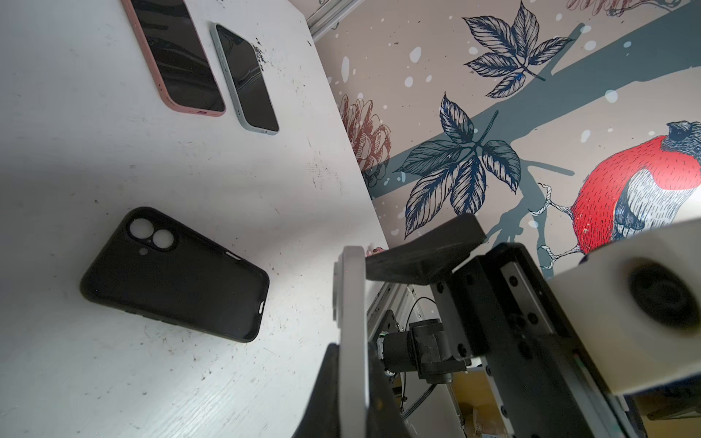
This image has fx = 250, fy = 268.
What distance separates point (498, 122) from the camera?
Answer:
around 58.1 cm
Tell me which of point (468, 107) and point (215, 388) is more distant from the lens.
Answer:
point (468, 107)
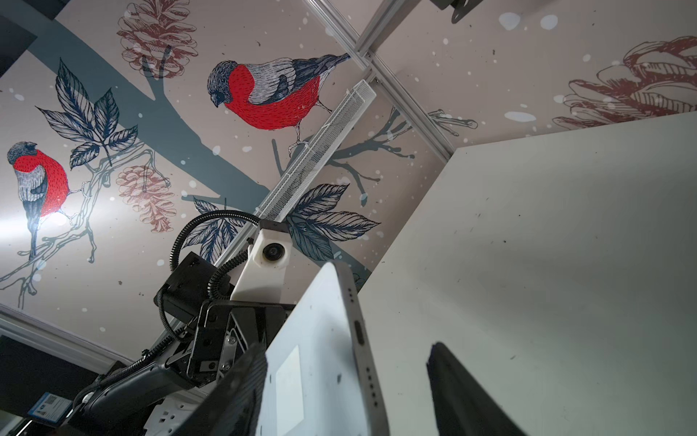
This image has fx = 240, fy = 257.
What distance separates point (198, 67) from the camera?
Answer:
around 61.6 cm
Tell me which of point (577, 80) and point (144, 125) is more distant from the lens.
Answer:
point (144, 125)
